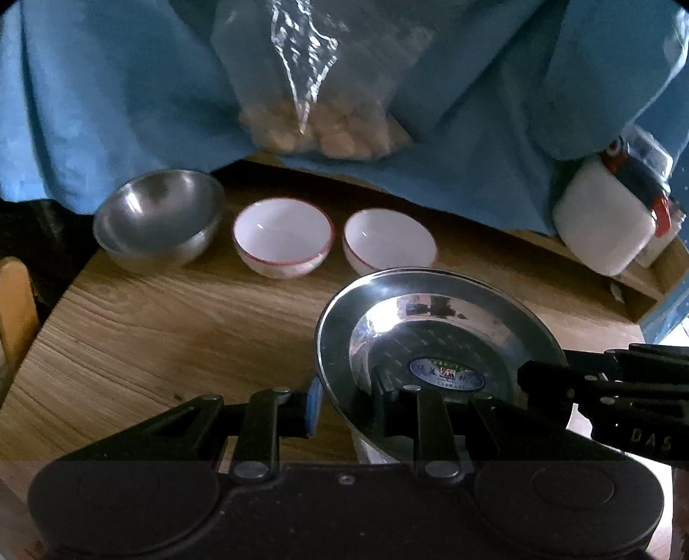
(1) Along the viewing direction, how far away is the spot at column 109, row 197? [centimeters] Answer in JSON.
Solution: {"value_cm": 23}
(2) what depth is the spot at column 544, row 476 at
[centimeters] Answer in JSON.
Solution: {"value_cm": 5}
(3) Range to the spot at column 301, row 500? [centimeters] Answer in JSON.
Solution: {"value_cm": 5}
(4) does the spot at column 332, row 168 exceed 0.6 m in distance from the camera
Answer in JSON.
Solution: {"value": false}
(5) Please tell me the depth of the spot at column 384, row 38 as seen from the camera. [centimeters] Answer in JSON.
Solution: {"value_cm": 22}
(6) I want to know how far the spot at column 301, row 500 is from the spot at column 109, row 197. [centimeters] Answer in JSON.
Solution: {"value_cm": 30}
